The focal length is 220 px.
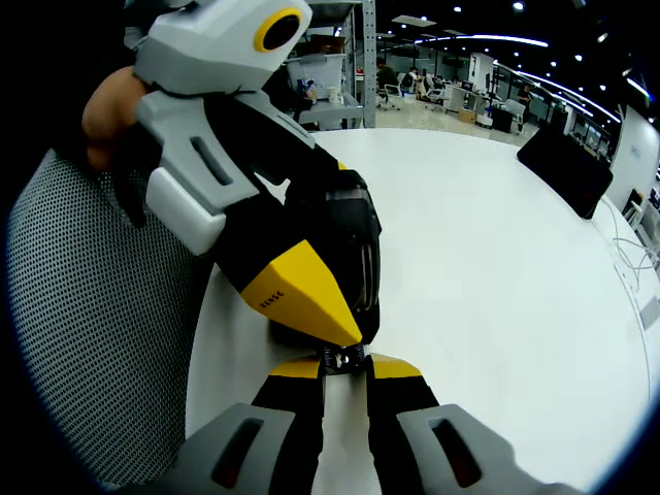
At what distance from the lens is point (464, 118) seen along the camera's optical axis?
319.8 cm

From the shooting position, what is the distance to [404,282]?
159 mm

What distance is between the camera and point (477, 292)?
0.482ft

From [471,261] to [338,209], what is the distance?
142 mm

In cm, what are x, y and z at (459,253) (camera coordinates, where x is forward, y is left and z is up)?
(17.5, -10.8, 0.0)

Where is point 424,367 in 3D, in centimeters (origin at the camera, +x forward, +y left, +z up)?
(11.6, -5.3, -7.1)

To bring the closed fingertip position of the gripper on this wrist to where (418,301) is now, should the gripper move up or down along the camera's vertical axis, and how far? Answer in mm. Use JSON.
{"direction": "up", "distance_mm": 27}

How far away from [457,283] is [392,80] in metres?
4.71

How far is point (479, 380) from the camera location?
10.3 centimetres

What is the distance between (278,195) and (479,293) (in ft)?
0.76

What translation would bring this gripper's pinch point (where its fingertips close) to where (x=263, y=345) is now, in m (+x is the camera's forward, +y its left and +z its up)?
(0.004, 0.054, 0.001)

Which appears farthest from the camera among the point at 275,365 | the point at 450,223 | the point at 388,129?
the point at 388,129

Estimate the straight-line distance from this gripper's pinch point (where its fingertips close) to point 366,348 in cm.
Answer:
1.4

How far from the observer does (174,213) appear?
60mm

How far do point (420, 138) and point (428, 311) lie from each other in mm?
366

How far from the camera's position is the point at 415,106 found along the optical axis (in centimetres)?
350.7

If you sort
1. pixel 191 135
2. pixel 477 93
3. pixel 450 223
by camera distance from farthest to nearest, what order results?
1. pixel 477 93
2. pixel 450 223
3. pixel 191 135

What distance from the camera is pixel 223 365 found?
119 millimetres

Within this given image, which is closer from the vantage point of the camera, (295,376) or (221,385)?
(295,376)

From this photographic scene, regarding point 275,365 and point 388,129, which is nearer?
point 275,365

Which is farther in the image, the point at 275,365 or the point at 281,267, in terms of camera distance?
the point at 275,365

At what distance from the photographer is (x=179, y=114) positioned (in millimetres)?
61

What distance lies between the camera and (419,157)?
1.003 feet

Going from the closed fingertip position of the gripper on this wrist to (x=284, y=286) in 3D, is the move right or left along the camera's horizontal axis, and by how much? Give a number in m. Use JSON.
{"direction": "left", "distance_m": 0.023}

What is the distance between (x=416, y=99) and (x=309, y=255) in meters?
5.17

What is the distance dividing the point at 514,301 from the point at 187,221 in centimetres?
21.9

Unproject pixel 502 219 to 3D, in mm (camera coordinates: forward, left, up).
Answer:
(205, -194, 41)
